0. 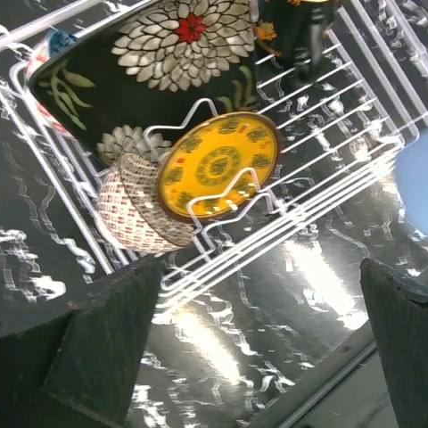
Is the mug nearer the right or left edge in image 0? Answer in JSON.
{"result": "right"}

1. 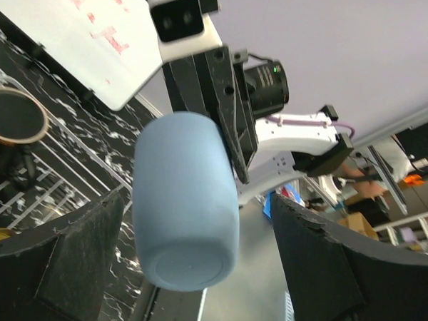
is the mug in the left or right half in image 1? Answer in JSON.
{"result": "left"}

